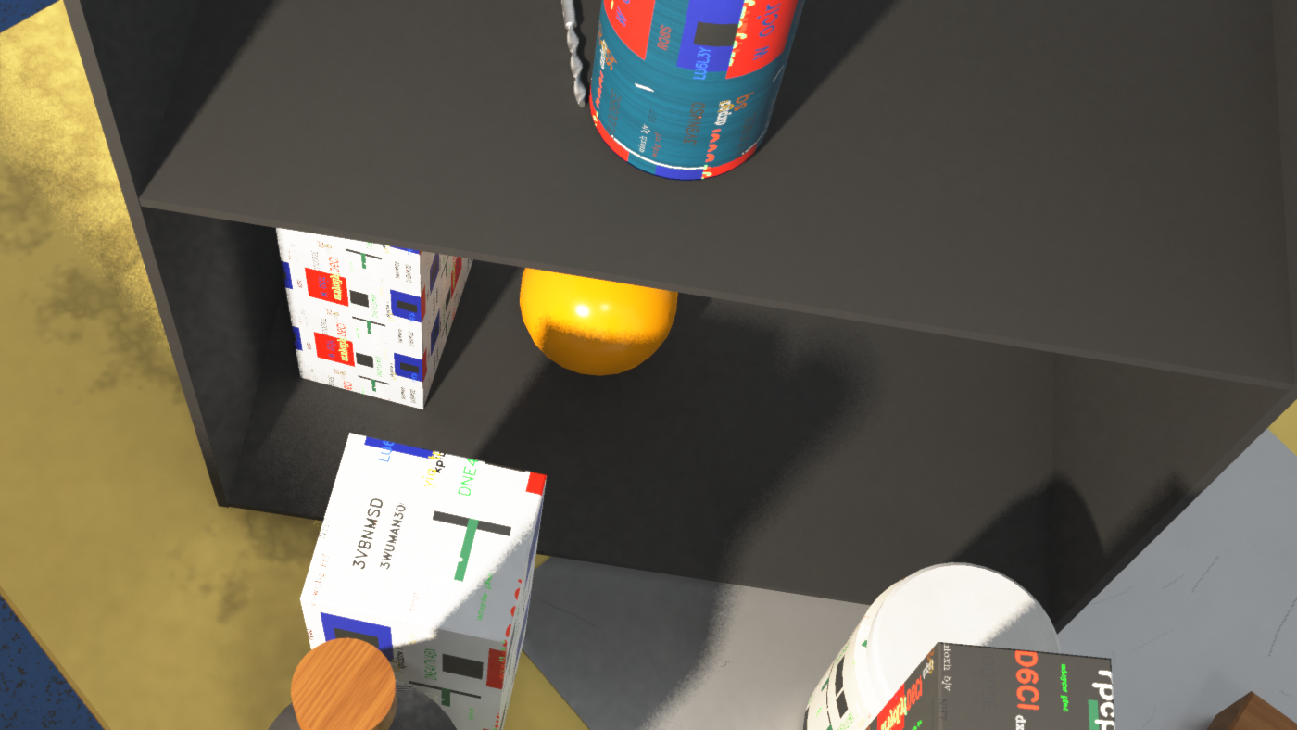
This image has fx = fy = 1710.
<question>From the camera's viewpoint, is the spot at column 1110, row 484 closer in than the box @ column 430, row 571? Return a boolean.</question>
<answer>false</answer>
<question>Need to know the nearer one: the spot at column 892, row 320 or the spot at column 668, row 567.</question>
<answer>the spot at column 892, row 320</answer>
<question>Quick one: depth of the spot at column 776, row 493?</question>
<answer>862 millimeters</answer>
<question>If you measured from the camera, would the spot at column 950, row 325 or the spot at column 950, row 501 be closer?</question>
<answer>the spot at column 950, row 325</answer>
